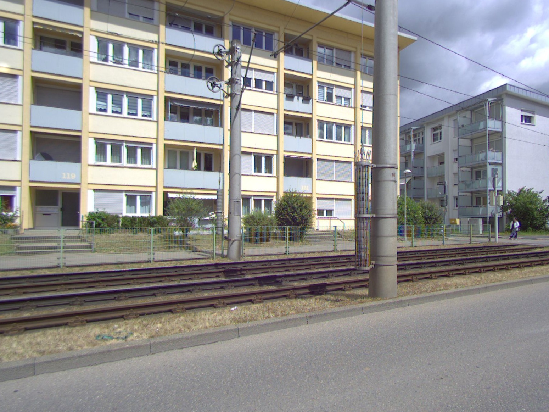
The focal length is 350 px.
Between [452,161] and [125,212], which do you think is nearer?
[125,212]

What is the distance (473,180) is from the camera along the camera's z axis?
3556 cm

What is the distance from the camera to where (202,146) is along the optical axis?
21997mm

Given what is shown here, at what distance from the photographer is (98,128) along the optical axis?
18791 millimetres

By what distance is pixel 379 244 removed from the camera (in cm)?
620

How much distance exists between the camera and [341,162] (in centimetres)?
2526

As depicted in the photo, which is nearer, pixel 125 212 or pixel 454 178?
pixel 125 212

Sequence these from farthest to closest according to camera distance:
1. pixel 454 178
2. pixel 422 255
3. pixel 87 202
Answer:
pixel 454 178
pixel 87 202
pixel 422 255

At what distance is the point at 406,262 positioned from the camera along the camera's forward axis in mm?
11015

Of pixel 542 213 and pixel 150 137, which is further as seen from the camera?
pixel 542 213

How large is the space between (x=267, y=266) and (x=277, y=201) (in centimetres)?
836

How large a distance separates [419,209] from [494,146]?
63.8ft

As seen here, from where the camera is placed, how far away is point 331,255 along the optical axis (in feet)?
43.7

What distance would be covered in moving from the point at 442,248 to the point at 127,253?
13973 millimetres

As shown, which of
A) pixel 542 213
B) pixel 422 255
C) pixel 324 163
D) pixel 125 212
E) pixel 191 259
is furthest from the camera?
pixel 542 213

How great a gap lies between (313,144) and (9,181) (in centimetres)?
1717

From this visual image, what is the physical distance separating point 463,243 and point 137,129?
1834 centimetres

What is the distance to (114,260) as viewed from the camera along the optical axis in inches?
437

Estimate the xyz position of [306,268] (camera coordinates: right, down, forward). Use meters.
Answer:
(0.97, 1.82, 10.52)

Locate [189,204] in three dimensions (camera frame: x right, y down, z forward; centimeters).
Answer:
(-384, -5, 1592)

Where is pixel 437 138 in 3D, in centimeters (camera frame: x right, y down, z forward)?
(2030, -804, 4322)

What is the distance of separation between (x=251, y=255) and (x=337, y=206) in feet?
43.1

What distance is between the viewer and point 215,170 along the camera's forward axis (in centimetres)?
2110
